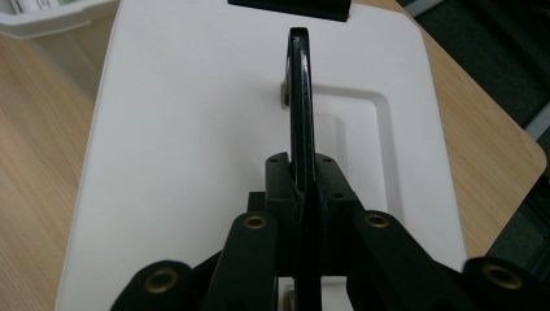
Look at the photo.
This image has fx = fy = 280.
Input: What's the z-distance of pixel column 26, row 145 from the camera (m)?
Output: 0.264 m.
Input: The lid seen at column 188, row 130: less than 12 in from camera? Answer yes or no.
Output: Yes.
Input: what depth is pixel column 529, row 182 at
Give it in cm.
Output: 36.7 cm.
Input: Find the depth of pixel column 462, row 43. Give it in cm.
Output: 138.0 cm.
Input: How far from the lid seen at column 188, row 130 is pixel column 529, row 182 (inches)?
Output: 17.6 in.
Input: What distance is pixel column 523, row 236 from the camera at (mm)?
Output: 1181 mm.
